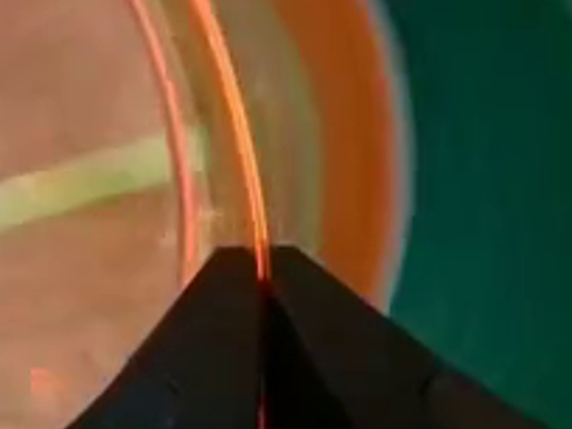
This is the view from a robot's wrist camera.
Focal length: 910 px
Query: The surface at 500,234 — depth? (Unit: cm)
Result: Estimated at 21.7 centimeters.
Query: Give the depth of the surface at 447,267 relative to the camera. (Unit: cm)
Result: 22.4 centimeters, roughly.
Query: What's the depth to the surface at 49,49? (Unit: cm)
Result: I'd say 13.1 centimeters.
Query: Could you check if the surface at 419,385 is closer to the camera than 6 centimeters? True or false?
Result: False.
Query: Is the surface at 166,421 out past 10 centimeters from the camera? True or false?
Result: False.
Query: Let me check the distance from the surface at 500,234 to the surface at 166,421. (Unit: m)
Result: Close to 0.163 meters.
